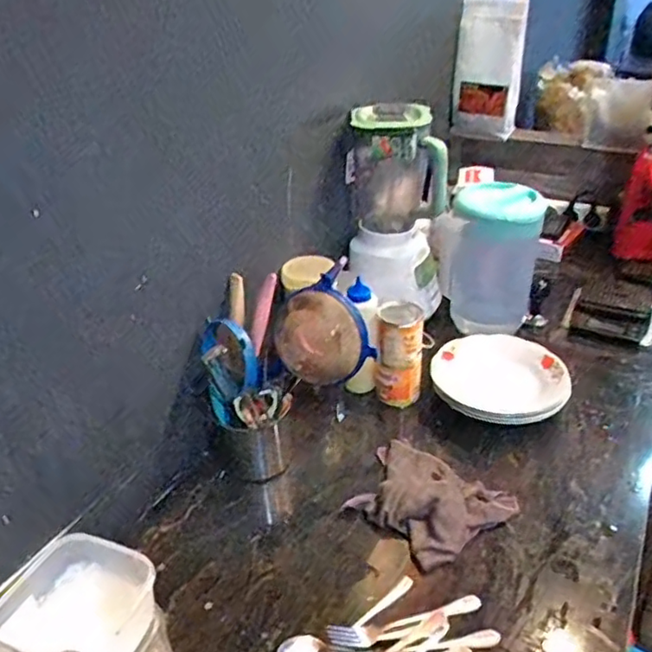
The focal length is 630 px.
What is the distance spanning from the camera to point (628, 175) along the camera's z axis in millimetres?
1442

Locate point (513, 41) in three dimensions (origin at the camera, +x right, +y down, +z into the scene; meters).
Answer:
(0.406, -0.616, 1.359)

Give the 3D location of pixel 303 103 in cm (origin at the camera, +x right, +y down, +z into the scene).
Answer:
(-4.0, -39.0, 109.7)

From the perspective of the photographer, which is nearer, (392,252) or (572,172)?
(392,252)

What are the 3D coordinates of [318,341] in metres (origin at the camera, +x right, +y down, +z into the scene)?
(-0.009, 0.021, 0.806)

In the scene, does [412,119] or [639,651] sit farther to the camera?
[639,651]

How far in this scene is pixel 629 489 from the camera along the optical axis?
88.3cm

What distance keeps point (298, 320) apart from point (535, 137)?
108.5cm

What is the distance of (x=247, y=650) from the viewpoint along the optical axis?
0.695 metres

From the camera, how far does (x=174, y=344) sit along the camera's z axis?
34.26 inches

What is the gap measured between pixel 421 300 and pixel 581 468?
0.453 meters

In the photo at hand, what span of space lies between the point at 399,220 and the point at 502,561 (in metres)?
0.614

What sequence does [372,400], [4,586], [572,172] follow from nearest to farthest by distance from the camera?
[4,586]
[372,400]
[572,172]

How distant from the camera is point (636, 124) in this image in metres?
1.415

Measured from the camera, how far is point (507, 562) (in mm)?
770

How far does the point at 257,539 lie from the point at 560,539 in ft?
1.286

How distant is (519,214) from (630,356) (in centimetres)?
34.8

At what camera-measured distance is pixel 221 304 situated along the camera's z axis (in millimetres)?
909

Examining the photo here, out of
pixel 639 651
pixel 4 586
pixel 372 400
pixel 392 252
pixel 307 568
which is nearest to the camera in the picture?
pixel 4 586

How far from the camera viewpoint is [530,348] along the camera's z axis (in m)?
1.054

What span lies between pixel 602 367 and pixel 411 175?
1.642 feet

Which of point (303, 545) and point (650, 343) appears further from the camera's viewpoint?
point (650, 343)

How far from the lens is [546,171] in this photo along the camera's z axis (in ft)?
5.431
